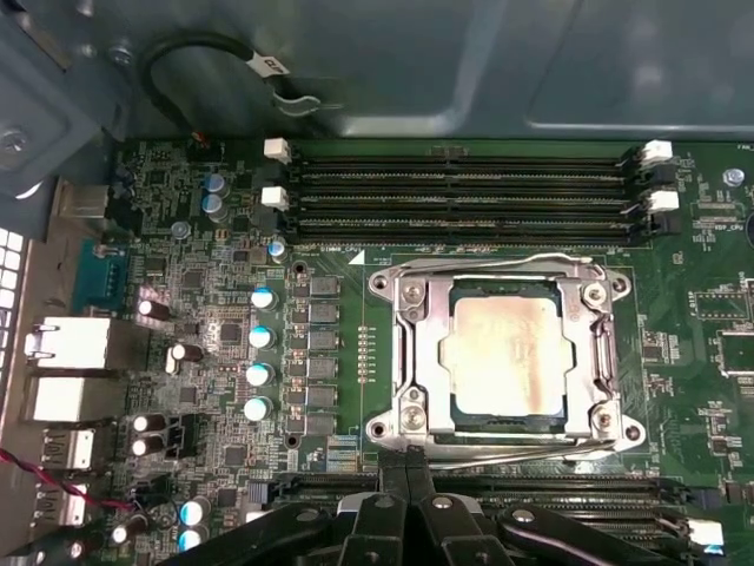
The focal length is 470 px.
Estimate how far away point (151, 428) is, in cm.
16.5
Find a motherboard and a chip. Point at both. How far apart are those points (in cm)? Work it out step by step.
Motherboard: at (284, 285), depth ≈ 18.5 cm
Chip: at (323, 313), depth ≈ 17.6 cm
Offset across the image ≈ 1.9 cm
Depth offset = 18.5 - 17.6 = 0.9 cm
Total distance = √(offset across the image² + depth offset²) = √(1.9² + 0.9²) = 2.1 cm
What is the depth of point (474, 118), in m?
0.187
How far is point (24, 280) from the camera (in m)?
0.151
